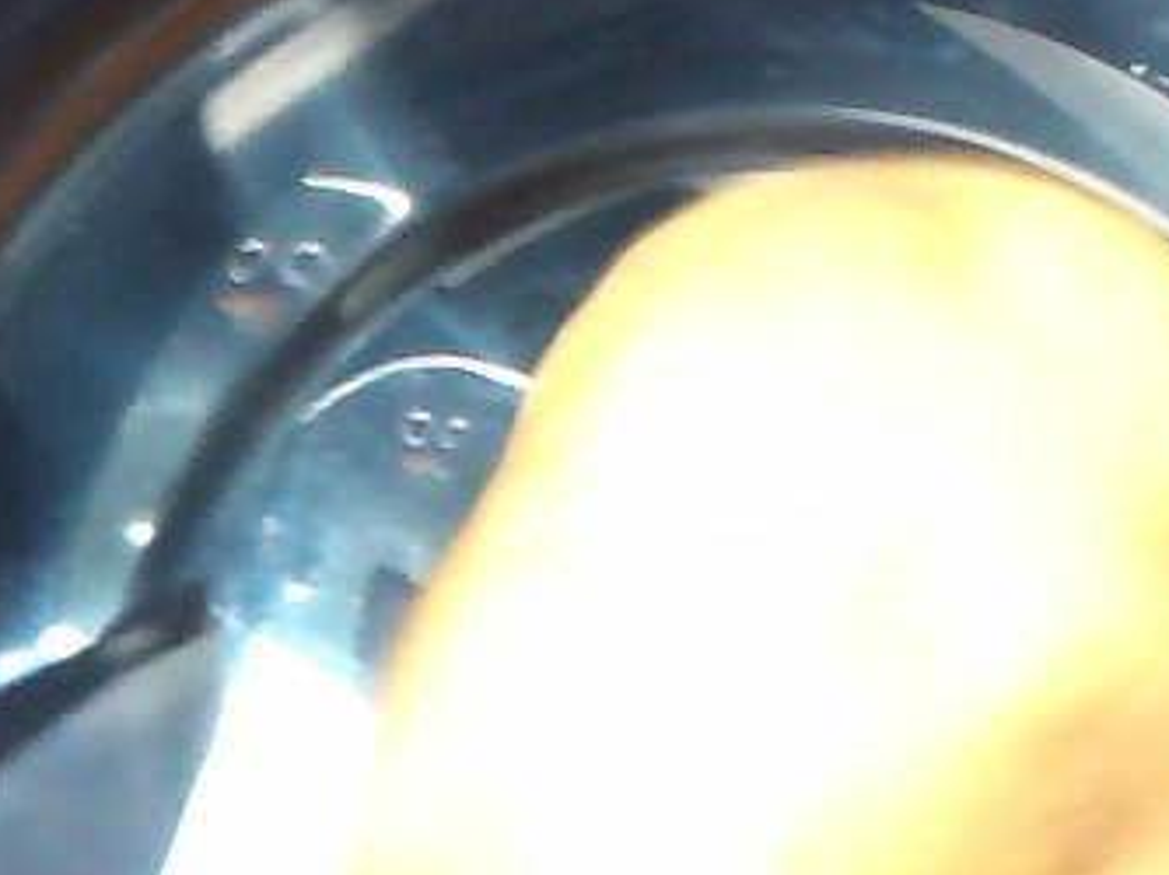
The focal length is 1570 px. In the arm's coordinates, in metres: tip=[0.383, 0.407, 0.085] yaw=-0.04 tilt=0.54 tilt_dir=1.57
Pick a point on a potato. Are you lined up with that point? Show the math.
Potato: at (813, 670)
Going straight down, the gripper lands at: (736, 622)
Error right in the image ~ 0.005 m
Error up in the image ~ -0.002 m
Image right, in the arm's axes = (cos(yaw), sin(yaw)) = (cos(-0.04), sin(-0.04)) = (0.999, -0.040)
Image up, in the arm's axes = (-sin(yaw), cos(yaw)) = (0.040, 0.999)
Move = error right * image right + error up * image up = 0.005 * (0.999, -0.040) + (-0.002) * (0.040, 0.999) = (0.005, -0.002) m
New position = tip + move = (0.383, 0.407) + (0.005, -0.002) = (0.388, 0.405) m
Length of the move = sqrt(0.005**2 + (-0.002)**2) = 0.005 m
Lined up (within 0.02 m)? 0.005 < 0.02, so yes
